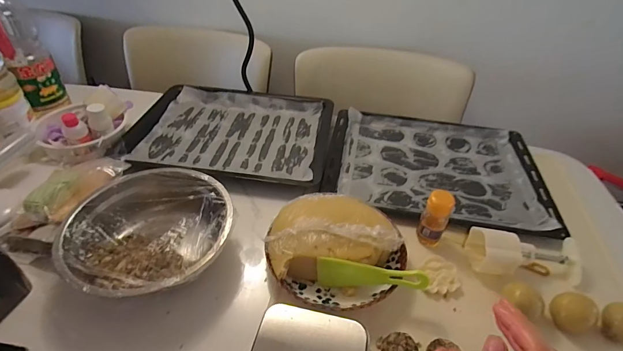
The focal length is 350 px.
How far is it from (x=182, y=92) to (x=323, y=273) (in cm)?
53.9

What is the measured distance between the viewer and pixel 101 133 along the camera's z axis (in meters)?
0.604

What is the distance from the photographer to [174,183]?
1.649 feet

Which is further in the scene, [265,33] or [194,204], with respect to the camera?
[265,33]

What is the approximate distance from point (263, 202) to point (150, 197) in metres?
0.174

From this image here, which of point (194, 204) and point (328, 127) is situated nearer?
point (194, 204)

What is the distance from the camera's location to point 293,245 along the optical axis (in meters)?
0.450

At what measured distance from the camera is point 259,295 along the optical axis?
46.1 centimetres

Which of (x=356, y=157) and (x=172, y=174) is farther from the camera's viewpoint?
(x=356, y=157)

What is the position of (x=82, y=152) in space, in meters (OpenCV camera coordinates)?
(-0.399, -0.041, 0.605)

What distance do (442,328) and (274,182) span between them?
0.324 m

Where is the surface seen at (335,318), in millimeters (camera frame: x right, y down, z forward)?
(28, 166, 404)

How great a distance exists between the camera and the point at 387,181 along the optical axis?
24.87 inches

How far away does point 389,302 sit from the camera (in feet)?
1.492

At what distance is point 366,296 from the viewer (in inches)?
17.55

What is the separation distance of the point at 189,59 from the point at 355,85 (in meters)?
0.549

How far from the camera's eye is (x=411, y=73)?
880mm

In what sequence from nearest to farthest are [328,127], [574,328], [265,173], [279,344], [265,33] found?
[279,344] < [574,328] < [265,173] < [328,127] < [265,33]

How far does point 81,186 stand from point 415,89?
751 millimetres

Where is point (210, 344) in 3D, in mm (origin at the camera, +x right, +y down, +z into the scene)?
(-120, 200, 412)

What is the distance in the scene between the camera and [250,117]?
766 mm

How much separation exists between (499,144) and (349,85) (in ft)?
1.248

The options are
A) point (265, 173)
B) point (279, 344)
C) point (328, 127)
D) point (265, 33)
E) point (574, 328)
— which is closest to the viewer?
point (279, 344)
